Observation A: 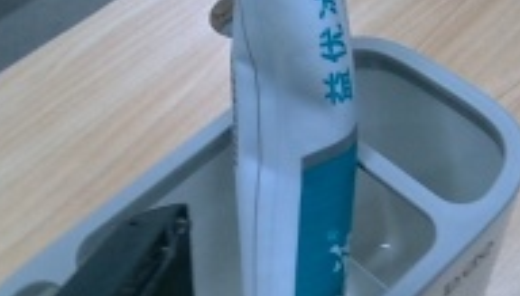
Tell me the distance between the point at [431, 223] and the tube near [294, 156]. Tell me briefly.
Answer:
Just about 0.038 meters.
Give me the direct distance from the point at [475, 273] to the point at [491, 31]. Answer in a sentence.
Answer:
The distance is about 0.216 meters.
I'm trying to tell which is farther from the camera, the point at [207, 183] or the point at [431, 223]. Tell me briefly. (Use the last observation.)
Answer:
the point at [207, 183]
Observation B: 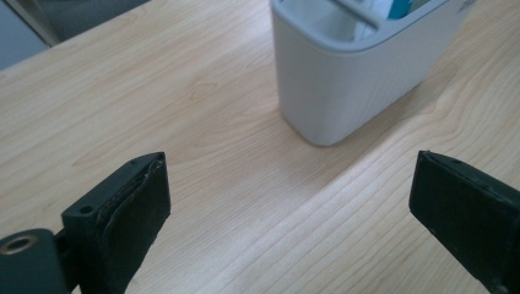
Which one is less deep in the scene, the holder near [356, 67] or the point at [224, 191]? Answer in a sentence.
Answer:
The holder near [356, 67] is the nearer one.
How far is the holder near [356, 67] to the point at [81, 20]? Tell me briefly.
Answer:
Roughly 1.660 meters.
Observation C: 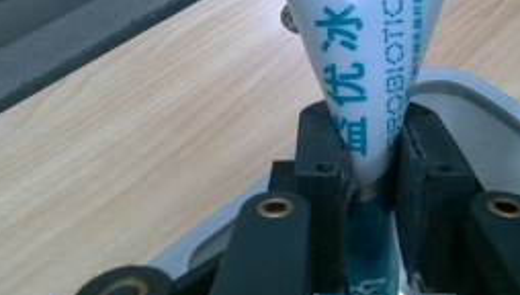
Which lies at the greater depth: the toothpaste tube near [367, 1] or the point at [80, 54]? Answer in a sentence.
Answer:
The point at [80, 54] is more distant.
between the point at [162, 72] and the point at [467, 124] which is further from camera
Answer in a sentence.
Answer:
The point at [162, 72] is more distant.
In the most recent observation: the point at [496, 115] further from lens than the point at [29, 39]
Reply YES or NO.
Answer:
NO.
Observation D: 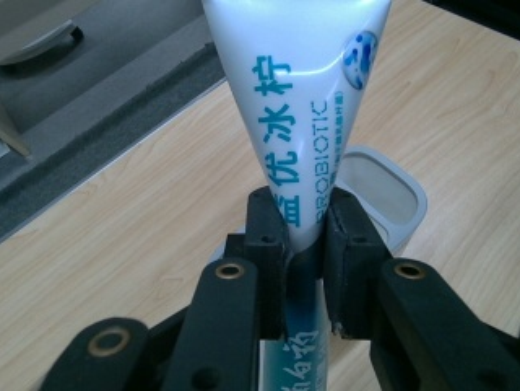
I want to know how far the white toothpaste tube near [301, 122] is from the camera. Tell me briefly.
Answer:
Somewhere near 0.076 meters.
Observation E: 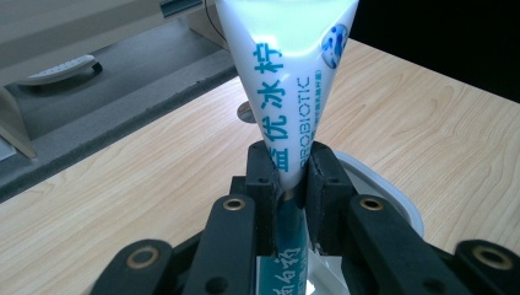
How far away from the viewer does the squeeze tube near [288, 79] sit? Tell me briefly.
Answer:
Close to 0.073 meters.
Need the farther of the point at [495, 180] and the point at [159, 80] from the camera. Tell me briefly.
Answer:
The point at [159, 80], by depth.
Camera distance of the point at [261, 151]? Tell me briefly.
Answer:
Maybe 0.095 meters.
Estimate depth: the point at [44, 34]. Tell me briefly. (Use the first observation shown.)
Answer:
Roughly 1.451 meters.
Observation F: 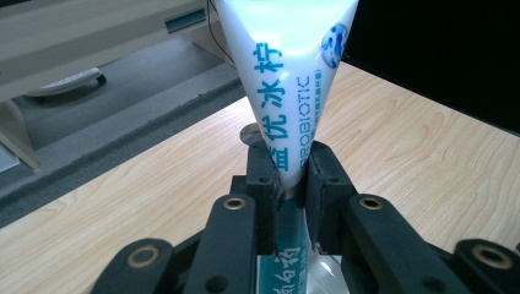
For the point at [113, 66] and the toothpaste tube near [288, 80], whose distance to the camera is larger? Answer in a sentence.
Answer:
The point at [113, 66] is more distant.
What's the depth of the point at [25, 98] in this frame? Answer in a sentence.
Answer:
It's roughly 1.592 meters from the lens.
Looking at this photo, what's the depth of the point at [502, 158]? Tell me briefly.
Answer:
Looks like 0.326 meters.
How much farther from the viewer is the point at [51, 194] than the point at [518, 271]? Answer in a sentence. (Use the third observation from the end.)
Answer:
The point at [51, 194] sits 0.975 meters further back.
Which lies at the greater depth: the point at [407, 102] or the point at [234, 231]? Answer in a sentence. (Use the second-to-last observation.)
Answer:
The point at [407, 102] is the farther one.
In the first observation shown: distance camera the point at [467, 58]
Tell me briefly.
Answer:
Somewhere near 0.323 meters.
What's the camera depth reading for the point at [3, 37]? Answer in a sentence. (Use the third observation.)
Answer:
That's 1.439 meters.
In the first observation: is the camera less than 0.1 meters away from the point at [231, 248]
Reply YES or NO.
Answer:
NO.
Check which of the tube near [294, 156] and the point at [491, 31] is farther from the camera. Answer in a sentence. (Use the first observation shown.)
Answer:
The point at [491, 31] is further.
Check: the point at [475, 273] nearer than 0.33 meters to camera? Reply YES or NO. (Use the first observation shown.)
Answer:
YES.
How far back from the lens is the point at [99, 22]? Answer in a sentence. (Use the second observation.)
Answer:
It's 1.329 meters away.
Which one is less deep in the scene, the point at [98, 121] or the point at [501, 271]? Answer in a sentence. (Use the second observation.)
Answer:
That's the point at [501, 271].
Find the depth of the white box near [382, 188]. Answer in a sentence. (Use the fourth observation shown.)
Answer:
That's 0.258 meters.
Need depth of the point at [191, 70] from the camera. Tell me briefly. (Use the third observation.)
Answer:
Roughly 0.333 meters from the viewpoint.
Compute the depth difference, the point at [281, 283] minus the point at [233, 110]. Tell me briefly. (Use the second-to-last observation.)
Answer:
-0.263 meters.
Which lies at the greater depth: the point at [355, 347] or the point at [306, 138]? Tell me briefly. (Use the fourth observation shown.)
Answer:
The point at [355, 347], I'd say.
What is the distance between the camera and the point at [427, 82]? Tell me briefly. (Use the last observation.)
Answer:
Looks like 1.129 meters.
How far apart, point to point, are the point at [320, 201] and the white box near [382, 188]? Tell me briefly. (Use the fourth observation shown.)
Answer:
Estimated: 0.187 meters.
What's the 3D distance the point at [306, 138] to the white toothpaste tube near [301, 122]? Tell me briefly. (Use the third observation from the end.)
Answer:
Around 0.004 meters, point to point.
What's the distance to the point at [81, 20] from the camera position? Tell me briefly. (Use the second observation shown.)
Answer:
Around 1.352 meters.
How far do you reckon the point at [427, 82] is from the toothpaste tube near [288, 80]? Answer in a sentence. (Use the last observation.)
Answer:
They're about 1.296 meters apart.
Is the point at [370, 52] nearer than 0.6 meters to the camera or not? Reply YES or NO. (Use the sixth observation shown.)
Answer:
NO.
